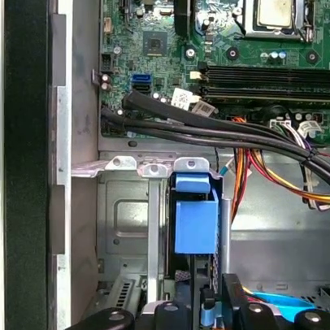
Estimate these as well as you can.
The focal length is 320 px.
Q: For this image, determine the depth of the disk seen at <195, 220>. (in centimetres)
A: That's 15.7 cm.
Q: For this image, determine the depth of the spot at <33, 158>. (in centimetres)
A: That's 14.2 cm.
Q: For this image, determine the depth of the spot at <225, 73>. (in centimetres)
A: That's 28.1 cm.
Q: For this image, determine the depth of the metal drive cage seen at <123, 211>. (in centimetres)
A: That's 31.5 cm.
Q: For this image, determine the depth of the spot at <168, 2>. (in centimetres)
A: That's 28.7 cm.
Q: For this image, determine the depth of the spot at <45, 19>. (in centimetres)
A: That's 13.8 cm.
